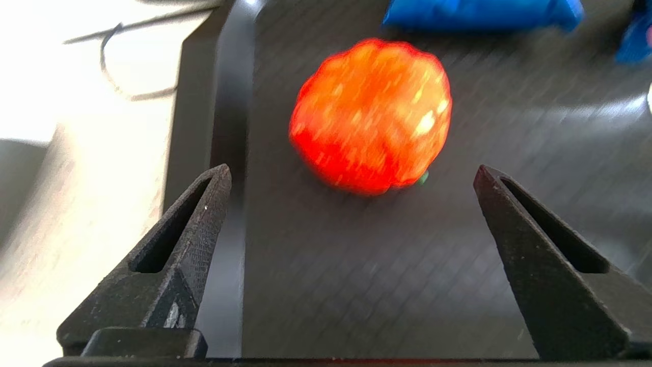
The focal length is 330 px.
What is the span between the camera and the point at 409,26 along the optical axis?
0.698ft

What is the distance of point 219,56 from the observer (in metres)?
0.209

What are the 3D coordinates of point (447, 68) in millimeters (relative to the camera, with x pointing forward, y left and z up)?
(208, -78, 74)

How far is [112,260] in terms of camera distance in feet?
0.724

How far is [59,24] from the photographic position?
0.281 metres

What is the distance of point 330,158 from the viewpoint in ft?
0.508

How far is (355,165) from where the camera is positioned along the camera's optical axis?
151mm

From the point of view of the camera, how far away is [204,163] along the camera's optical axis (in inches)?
7.31

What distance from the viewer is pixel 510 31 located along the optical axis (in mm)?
210

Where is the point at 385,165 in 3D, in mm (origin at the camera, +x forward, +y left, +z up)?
(148, -27, 9)

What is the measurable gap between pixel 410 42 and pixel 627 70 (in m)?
0.131

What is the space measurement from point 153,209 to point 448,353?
20.7cm

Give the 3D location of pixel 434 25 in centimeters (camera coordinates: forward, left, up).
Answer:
(20.8, -7.1, 10.2)

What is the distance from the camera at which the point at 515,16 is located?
19.2 cm
